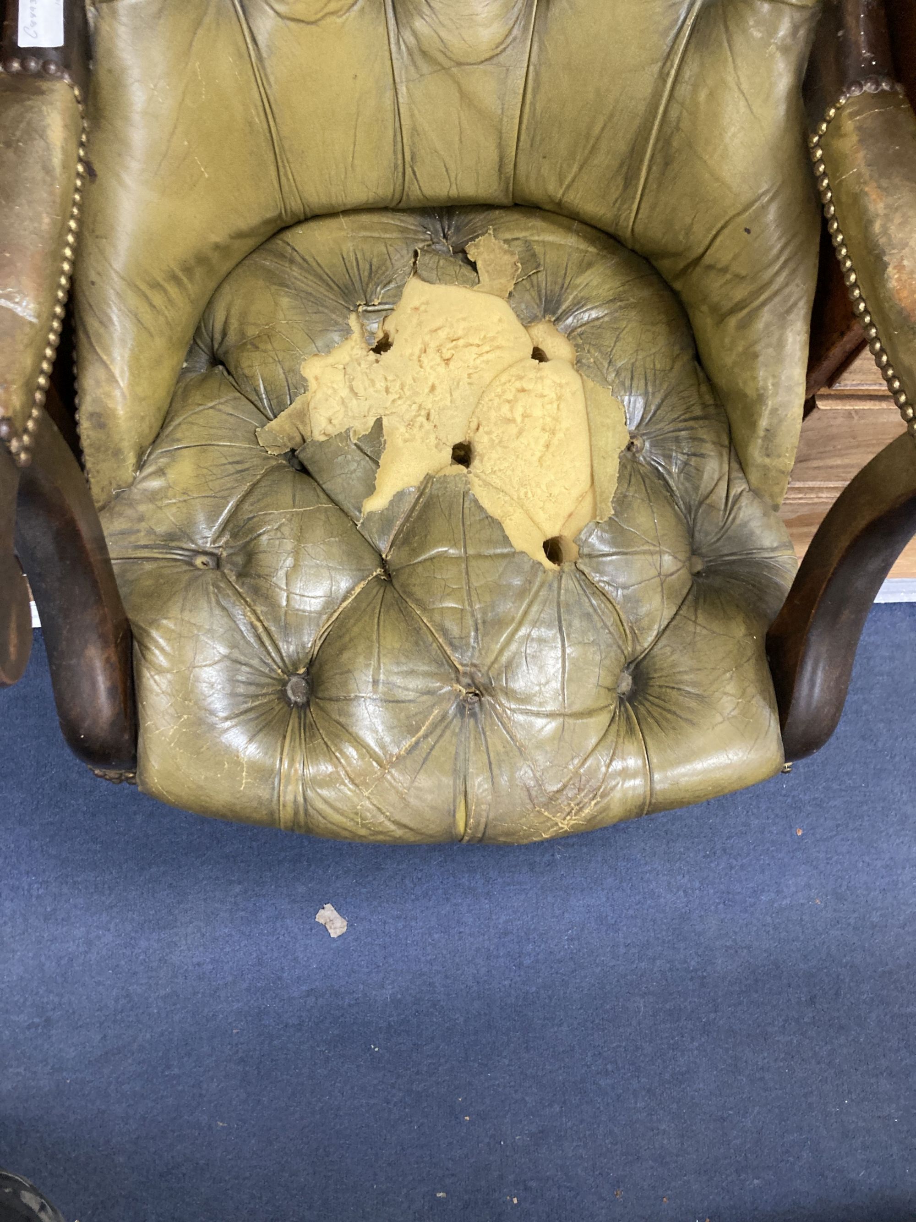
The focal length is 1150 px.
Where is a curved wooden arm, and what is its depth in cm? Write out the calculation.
Pixel: (79, 607)
Edge pixels: (42, 422), (112, 779)
Apparent size = √((112 - 42)² + (779 - 422)²) = 364 px
Actual size ≈ 28.0 cm
Depth = focal length · actual size / apparent size = 1150 · 28.0 / 364 = 88.5 cm
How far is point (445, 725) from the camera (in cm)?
96.5
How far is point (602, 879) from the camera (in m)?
1.302
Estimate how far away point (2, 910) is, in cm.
124.7
